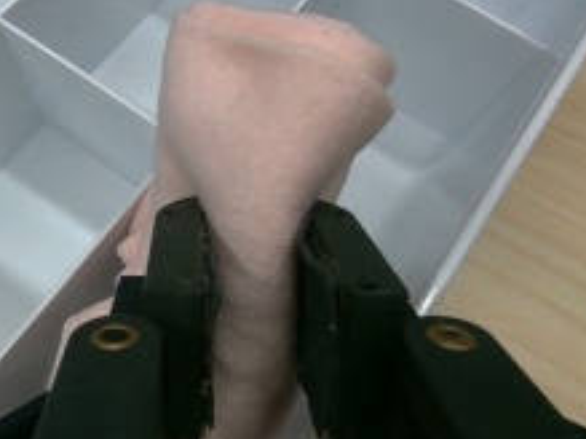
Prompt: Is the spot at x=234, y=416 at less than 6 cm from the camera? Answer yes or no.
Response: no

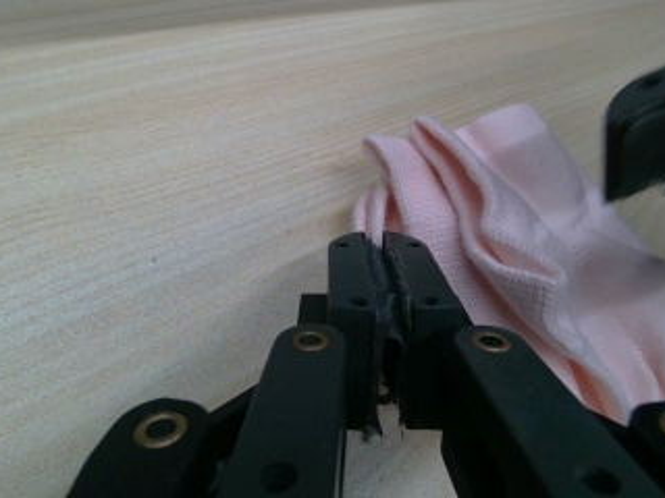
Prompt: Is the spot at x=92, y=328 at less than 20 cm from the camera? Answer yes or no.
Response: yes

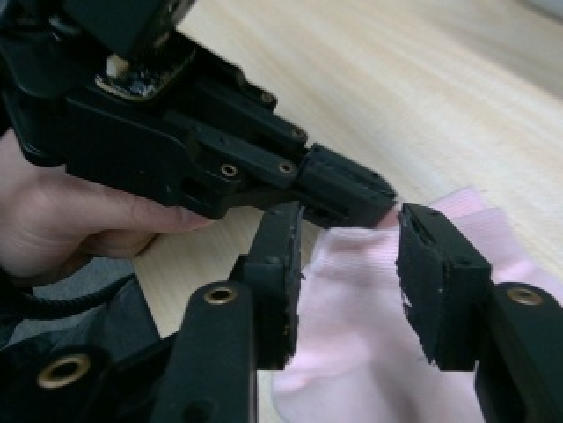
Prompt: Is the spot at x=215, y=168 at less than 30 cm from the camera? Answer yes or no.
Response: yes

